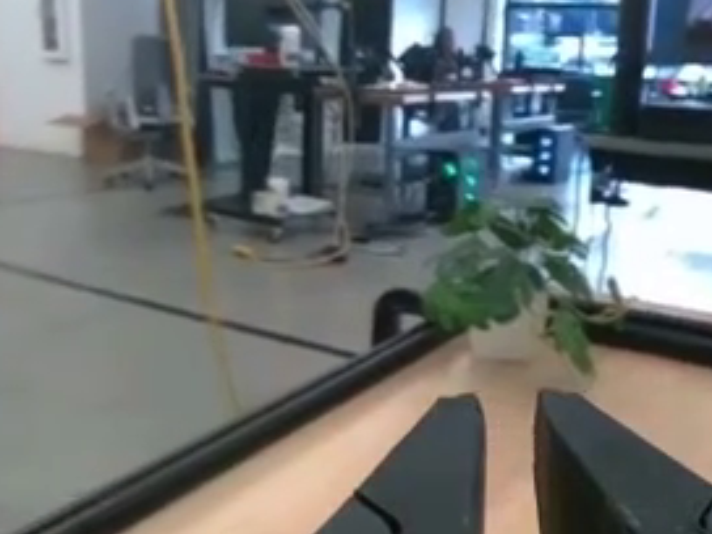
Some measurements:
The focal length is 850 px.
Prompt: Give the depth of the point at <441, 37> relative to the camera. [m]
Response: 4.48 m, roughly.

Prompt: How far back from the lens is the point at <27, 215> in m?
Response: Estimated at 4.45 m.

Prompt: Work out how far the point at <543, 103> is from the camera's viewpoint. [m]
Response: That's 4.42 m.

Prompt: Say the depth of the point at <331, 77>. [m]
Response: It's 4.10 m away.

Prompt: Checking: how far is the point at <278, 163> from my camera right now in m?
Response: It's 4.32 m away.

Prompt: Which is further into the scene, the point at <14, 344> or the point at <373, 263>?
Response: That would be the point at <373, 263>.

